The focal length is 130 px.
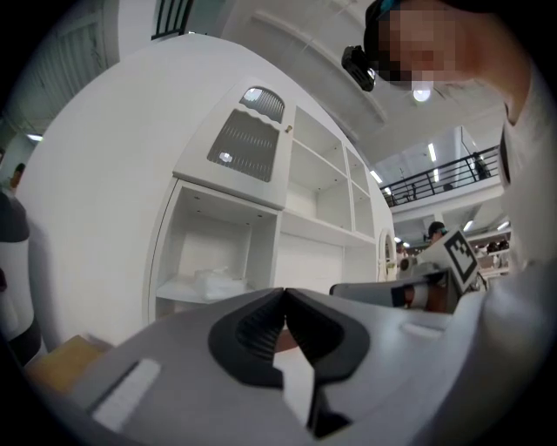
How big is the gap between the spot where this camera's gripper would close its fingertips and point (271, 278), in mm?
235

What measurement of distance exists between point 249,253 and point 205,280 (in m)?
0.286

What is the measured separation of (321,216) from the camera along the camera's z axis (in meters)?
0.775

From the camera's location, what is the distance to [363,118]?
377.8 centimetres

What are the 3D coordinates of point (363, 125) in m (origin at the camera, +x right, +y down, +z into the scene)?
(3.318, -3.938, 4.026)

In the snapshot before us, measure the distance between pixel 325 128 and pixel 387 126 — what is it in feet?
19.484

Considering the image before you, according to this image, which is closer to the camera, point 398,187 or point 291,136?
point 291,136

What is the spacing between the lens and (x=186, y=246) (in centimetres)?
42.7

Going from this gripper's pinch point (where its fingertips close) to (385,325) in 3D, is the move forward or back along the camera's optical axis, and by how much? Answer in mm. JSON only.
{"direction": "back", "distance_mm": 72}

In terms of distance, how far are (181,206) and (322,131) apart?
2.827ft

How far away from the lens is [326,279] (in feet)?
2.532

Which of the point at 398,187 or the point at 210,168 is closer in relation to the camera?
the point at 210,168

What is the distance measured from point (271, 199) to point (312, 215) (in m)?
0.488

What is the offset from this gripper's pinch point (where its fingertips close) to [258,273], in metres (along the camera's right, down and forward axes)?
(-0.080, 0.107, 0.288)

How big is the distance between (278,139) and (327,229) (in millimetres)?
394

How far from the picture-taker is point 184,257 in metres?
0.417

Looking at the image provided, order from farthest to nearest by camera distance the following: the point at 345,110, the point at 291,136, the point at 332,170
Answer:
the point at 345,110 → the point at 332,170 → the point at 291,136

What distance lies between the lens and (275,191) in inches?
14.46

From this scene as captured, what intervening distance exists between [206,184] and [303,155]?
0.452m

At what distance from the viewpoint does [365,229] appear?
0.788 metres

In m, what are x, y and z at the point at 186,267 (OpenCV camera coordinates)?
(-0.349, 0.168, 0.412)

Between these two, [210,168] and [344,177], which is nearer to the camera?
[210,168]

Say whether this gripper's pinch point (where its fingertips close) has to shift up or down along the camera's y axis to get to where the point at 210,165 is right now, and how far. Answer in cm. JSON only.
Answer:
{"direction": "up", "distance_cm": 19.2}

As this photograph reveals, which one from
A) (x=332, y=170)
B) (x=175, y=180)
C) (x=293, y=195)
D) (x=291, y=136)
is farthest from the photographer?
(x=293, y=195)

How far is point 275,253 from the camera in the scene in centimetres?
34.7

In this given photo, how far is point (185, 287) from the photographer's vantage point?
0.856 feet

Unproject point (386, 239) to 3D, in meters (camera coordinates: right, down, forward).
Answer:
(1.548, 0.252, 1.603)
